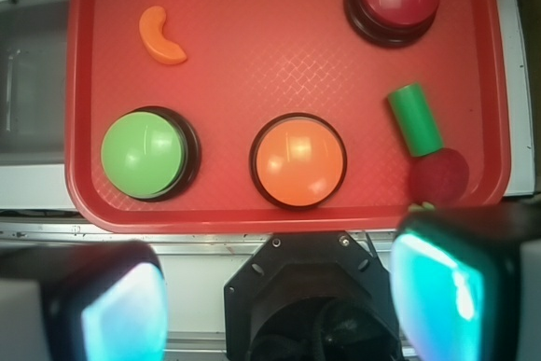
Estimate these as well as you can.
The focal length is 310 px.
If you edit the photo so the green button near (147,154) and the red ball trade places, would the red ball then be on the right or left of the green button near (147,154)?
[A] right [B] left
B
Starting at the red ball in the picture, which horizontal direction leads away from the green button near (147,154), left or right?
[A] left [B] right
B
